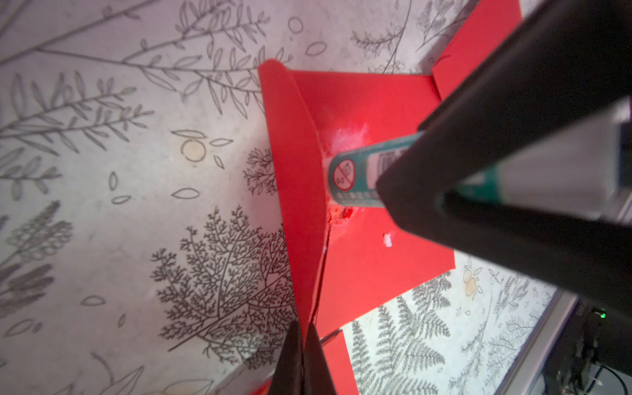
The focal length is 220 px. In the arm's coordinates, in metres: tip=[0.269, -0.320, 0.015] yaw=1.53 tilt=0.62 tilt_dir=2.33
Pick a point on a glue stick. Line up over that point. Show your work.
Glue stick: pixel (355, 171)
Going straight down, the gripper lands at: (304, 325)
Error right in the image ~ 0.005 m
Error up in the image ~ 0.061 m
Image right, in the arm's axes = (cos(yaw), sin(yaw)) = (cos(1.53), sin(1.53)) = (0.041, 0.999)
Image up, in the arm's axes = (-sin(yaw), cos(yaw)) = (-0.999, 0.041)
Move = error right * image right + error up * image up = 0.005 * (0.041, 0.999) + 0.061 * (-0.999, 0.041) = (-0.061, 0.007) m
Target = tip + move = (0.269, -0.320) + (-0.061, 0.007) = (0.208, -0.313) m
Distance to move = sqrt((-0.061)**2 + 0.007**2) = 0.061 m
Lined up before the move (within 0.02 m)? 0.061 >= 0.02, so no
